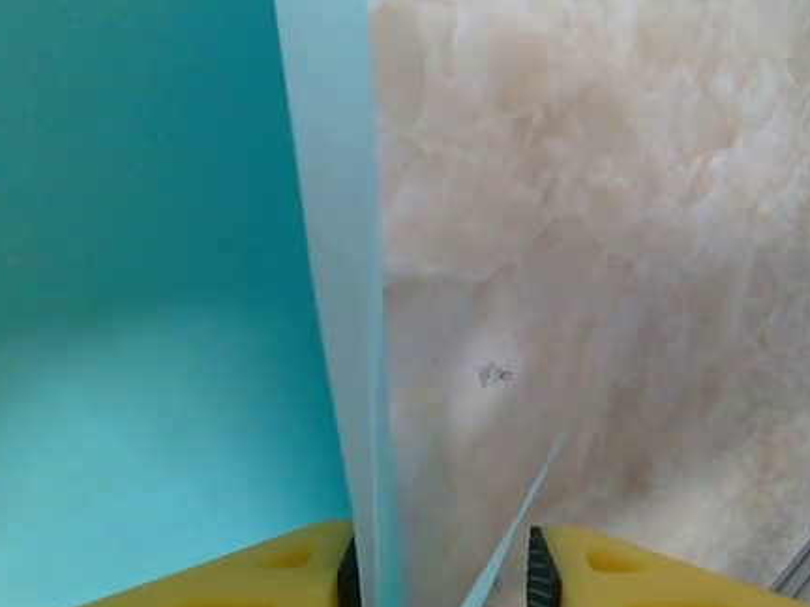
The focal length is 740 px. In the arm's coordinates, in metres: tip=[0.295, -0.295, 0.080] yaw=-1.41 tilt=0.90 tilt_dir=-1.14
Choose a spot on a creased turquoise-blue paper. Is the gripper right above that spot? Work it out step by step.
Creased turquoise-blue paper: at (96, 403)
Spot straight below the gripper: (185, 426)
Offset right in the picture ≈ -0.015 m
Offset up in the picture ≈ 0.008 m
Picture right, in the arm's axes = (cos(yaw), sin(yaw)) = (cos(-1.41), sin(-1.41)) = (0.160, -0.987)
Picture up, in the arm's axes = (-sin(yaw), cos(yaw)) = (0.987, 0.160)
Move = offset right × picture right + offset up × picture up = -0.015 × (0.160, -0.987) + 0.008 × (0.987, 0.160) = (0.005, 0.016) m
New position = tip + move = (0.295, -0.295) + (0.005, 0.016) = (0.300, -0.279) m
Distance to move = √(0.005² + 0.016²) = 0.017 m
Lined up (within 0.02 m)? 0.017 < 0.02, so yes
